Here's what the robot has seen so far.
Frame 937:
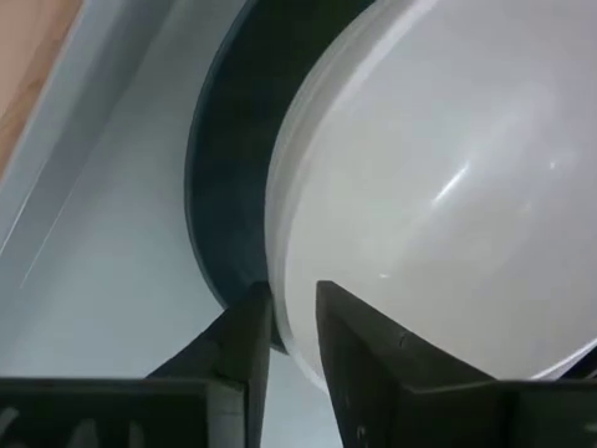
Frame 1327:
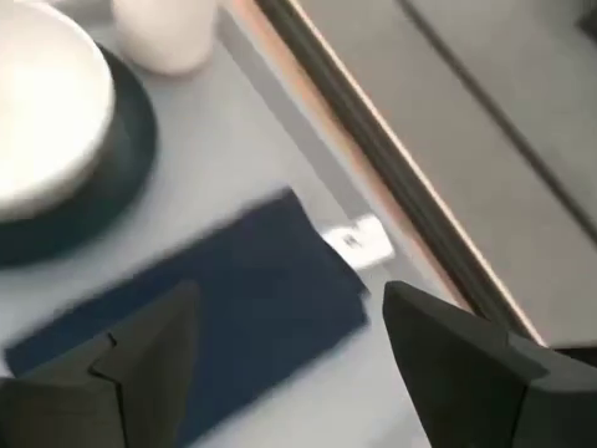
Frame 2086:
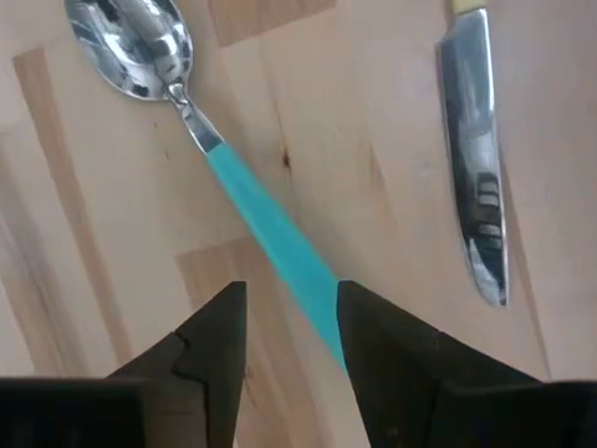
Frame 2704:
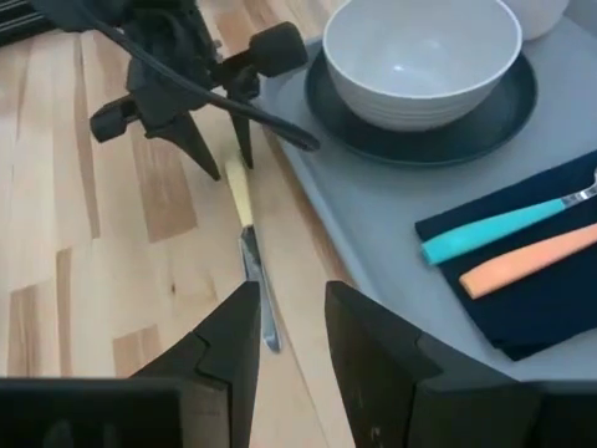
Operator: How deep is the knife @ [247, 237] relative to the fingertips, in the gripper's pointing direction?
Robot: Roughly 21.8 centimeters.
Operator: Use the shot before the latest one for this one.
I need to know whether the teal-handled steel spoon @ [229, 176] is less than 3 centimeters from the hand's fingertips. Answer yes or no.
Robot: no
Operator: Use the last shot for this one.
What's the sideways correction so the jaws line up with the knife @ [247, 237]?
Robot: About 1.6 centimeters to the left.
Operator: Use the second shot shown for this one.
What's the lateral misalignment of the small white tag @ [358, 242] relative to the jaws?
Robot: It's 7.3 centimeters to the right.
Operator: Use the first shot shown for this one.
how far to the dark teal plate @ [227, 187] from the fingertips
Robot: My estimate: 4.3 centimeters.
